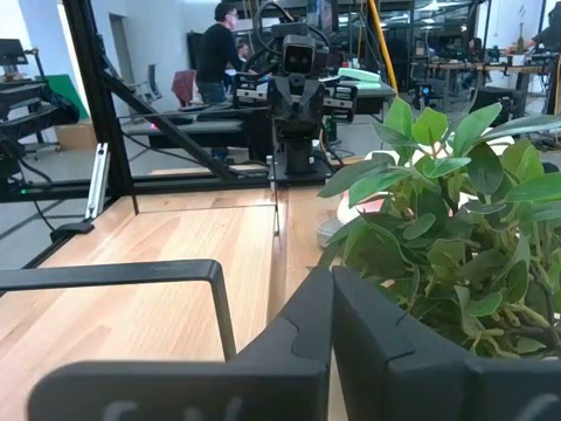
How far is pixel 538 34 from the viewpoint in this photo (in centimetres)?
412.9

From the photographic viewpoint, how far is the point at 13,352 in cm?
30.0

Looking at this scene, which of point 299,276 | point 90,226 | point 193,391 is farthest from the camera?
point 90,226

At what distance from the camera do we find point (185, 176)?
824 millimetres

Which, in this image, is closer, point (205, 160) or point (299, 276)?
point (299, 276)

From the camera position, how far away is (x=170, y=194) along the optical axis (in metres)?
0.773

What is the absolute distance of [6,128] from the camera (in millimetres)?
779

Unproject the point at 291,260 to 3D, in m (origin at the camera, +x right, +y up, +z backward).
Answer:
(0.015, -0.064, -0.487)

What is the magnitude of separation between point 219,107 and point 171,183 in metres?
0.545

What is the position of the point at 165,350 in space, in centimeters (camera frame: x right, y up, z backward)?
(-8.6, -10.5, -28.5)

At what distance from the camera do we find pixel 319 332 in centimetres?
6.6

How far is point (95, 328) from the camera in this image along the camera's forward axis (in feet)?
1.041

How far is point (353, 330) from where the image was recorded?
0.083 metres

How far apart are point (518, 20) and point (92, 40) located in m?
5.321

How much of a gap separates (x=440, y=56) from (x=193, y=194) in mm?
5366

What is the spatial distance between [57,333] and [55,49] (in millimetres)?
5296

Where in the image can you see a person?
[214, 53]
